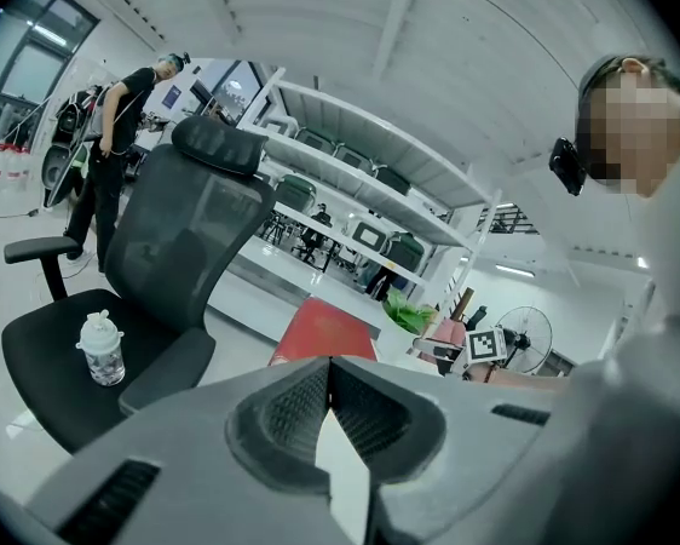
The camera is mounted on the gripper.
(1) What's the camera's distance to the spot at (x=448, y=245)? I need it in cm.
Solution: 148.6
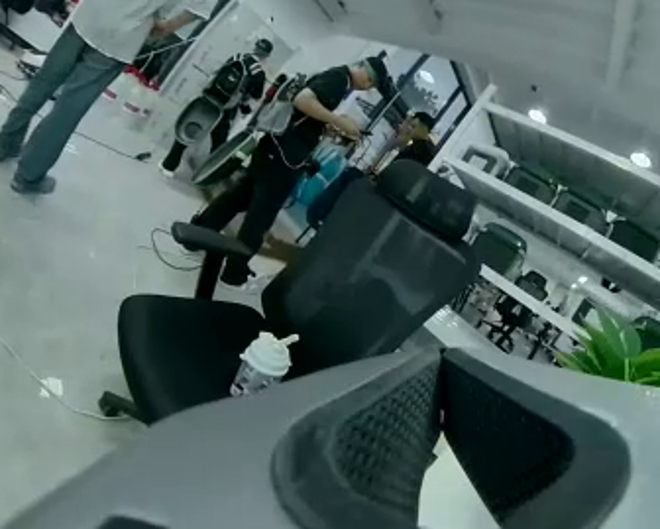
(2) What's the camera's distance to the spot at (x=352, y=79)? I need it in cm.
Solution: 149.3
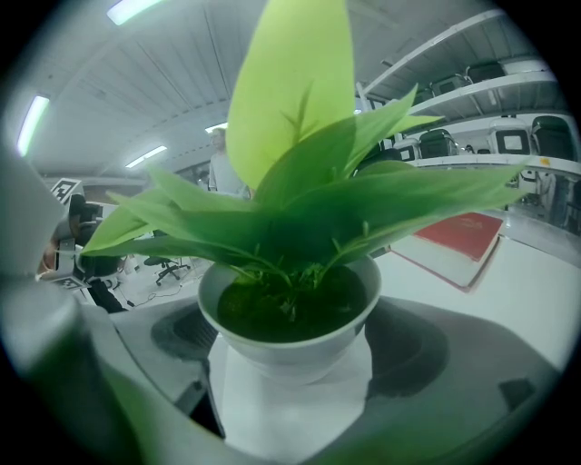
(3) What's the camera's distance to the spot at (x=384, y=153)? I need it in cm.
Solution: 48.1
